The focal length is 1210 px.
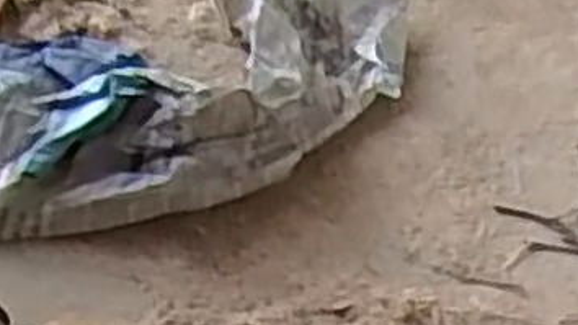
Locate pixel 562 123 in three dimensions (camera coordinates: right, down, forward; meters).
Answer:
(0.192, -0.027, 0.854)

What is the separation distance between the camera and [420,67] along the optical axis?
86.8cm

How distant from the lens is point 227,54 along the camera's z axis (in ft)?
2.813

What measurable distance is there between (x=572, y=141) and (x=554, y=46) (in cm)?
9.9

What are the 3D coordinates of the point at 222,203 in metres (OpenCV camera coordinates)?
(-0.041, 0.026, 0.757)

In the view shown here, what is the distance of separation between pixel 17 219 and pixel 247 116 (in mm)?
154

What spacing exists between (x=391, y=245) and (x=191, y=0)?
0.843 ft

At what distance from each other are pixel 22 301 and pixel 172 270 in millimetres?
91

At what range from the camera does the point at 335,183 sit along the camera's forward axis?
2.578 feet

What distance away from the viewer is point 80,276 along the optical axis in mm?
713

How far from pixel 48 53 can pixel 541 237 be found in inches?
13.51

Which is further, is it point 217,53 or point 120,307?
point 217,53

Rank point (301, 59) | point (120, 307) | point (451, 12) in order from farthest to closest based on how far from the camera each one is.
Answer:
point (451, 12) → point (301, 59) → point (120, 307)

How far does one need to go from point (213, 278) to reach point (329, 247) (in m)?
0.078

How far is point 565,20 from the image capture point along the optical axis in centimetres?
93.1

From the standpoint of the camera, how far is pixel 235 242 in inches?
29.27

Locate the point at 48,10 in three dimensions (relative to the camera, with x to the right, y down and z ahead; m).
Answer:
(-0.172, -0.108, 0.869)

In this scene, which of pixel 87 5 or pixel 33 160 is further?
pixel 87 5

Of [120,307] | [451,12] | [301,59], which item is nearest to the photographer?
[120,307]

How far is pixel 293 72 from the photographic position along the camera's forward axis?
0.798 m

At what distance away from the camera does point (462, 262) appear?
2.485ft

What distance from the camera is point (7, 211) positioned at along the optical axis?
0.723 m

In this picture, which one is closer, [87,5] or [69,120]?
[69,120]
